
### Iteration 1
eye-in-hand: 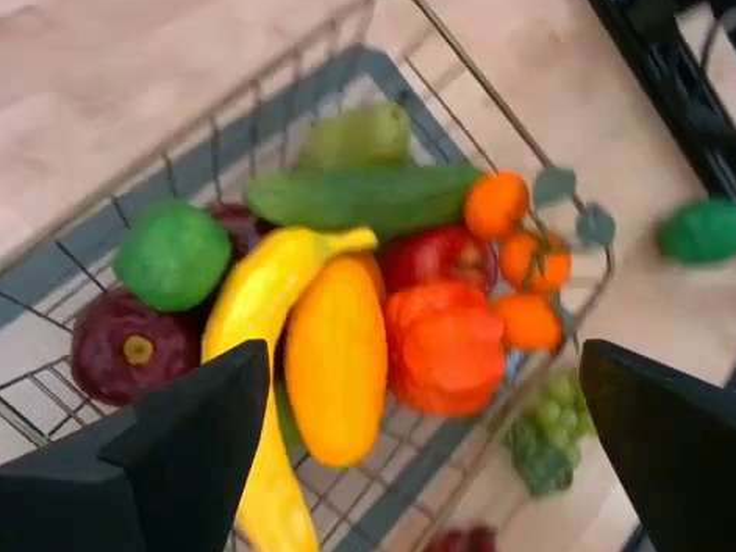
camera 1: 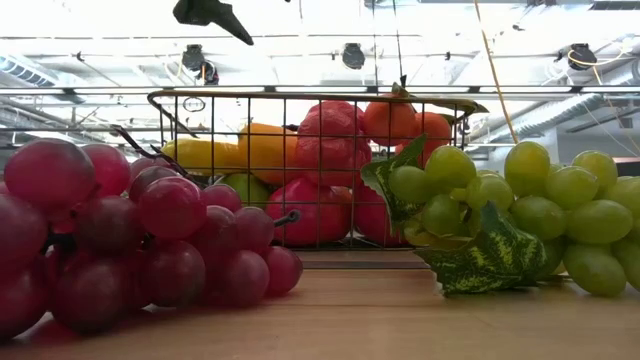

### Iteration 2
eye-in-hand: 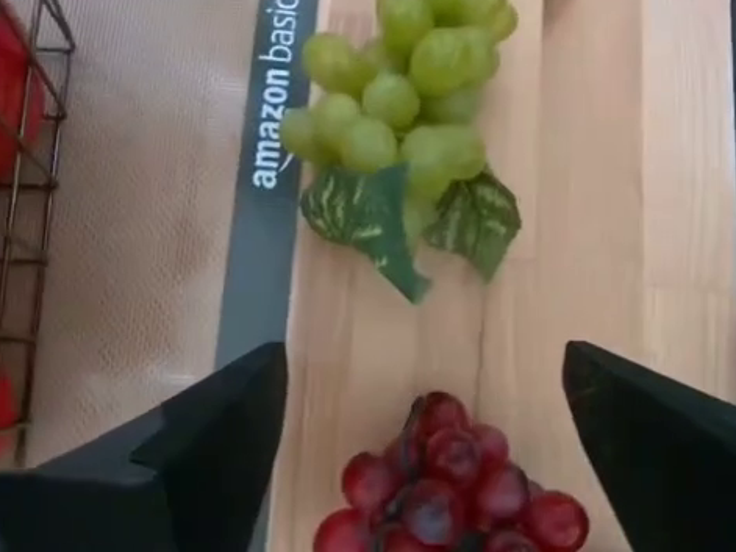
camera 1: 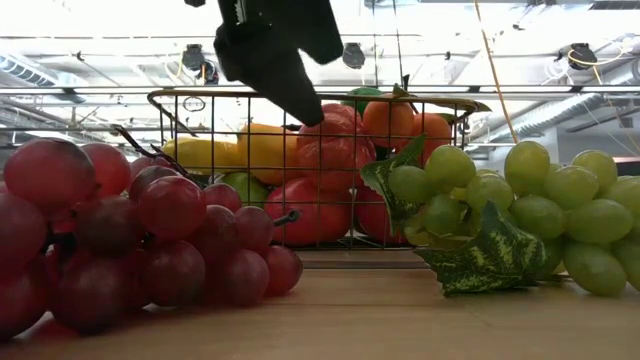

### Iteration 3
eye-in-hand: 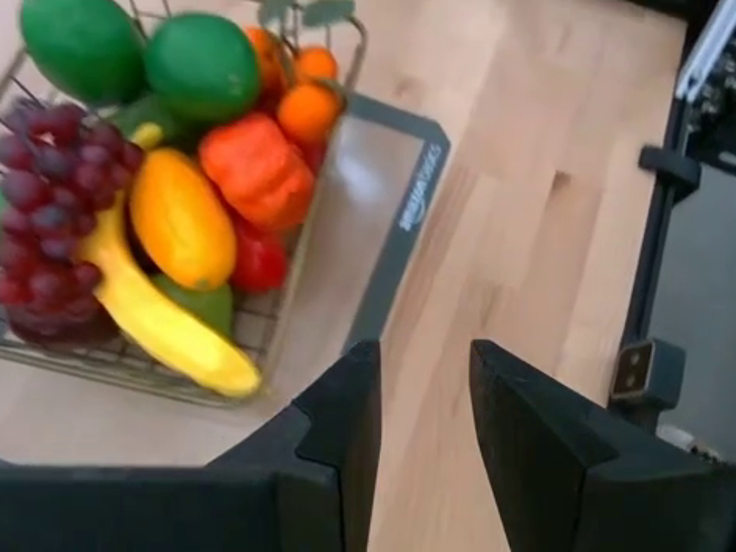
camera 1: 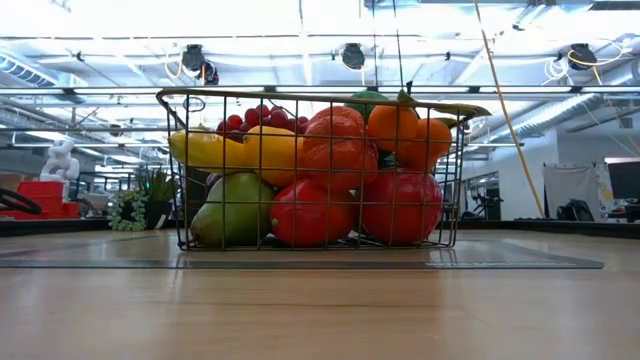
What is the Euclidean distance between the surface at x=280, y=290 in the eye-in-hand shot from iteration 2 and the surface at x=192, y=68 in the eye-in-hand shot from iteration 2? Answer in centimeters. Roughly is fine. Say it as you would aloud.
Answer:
ten centimetres
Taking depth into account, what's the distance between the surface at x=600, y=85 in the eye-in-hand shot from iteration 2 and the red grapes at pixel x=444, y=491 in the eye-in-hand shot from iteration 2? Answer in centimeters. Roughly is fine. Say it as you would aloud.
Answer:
eighteen centimetres
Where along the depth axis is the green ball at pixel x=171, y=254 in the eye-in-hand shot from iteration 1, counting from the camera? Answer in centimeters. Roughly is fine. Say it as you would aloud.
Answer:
twenty-two centimetres
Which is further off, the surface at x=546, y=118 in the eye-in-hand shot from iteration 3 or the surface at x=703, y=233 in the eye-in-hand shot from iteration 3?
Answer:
the surface at x=703, y=233 in the eye-in-hand shot from iteration 3
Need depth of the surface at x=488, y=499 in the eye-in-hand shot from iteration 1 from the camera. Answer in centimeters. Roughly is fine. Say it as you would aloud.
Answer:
forty centimetres
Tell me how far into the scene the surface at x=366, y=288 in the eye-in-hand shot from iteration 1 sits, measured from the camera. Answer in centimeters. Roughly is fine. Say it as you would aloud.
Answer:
twenty-seven centimetres
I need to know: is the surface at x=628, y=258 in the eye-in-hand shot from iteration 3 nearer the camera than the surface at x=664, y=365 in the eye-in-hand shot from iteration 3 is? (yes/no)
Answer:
no
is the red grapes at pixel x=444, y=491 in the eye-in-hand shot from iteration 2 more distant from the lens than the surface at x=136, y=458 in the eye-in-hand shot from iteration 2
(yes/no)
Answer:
yes
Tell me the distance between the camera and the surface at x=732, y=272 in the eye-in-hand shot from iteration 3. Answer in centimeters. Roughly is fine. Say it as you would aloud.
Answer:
one hundred thirty-eight centimetres
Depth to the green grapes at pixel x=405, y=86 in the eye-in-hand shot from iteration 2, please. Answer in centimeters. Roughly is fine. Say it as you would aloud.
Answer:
sixteen centimetres
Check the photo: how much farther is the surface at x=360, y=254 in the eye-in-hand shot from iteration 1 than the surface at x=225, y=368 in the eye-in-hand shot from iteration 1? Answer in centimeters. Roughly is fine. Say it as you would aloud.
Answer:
twenty centimetres
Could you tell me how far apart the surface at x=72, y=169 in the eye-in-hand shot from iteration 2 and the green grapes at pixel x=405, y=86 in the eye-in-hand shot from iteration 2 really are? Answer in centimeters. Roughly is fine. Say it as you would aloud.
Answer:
thirteen centimetres
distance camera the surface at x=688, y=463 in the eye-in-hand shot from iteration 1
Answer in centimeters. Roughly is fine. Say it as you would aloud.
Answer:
seven centimetres
